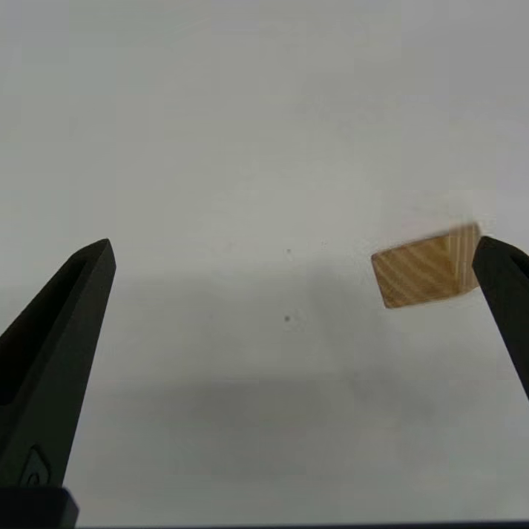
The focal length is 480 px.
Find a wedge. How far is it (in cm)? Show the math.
Position in the image: (426, 269)
Edge pixels: (422, 238), (443, 300)
Size in pixels = sqrt((443 - 422)**2 + (300 - 238)**2) = 65 px
True size ~ 2.9 cm
Distance = focal length * true size / size in pixels = 480 * 2.9 / 65 = 21.4 cm
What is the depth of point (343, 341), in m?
0.21
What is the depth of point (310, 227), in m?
0.21
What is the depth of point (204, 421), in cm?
21.0
